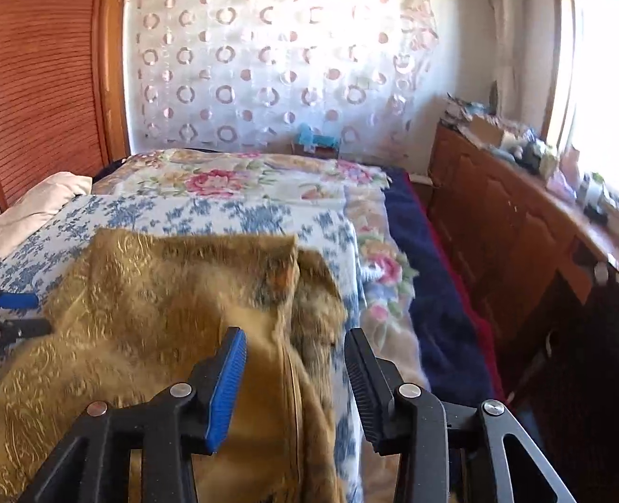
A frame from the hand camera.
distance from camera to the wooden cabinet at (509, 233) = 1.12 m.
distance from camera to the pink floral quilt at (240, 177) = 1.22 m.
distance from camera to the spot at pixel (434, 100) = 1.76 m.
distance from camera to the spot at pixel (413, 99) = 1.77 m.
